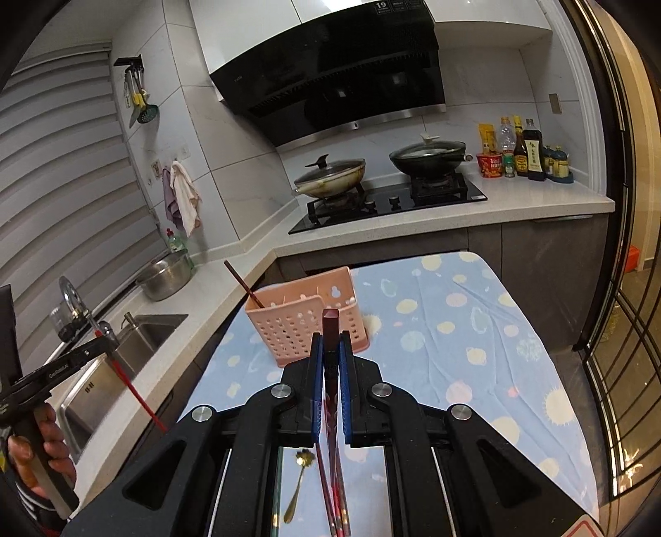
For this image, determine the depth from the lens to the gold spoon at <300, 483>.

roughly 262mm

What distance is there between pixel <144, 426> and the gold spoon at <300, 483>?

roughly 369mm

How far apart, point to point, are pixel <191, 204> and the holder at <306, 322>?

roughly 791mm

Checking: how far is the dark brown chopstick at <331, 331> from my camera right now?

roughly 105mm

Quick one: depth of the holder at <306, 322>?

roughly 414mm

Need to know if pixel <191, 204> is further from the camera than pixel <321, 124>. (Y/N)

N

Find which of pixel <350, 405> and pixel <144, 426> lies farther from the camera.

pixel <144, 426>

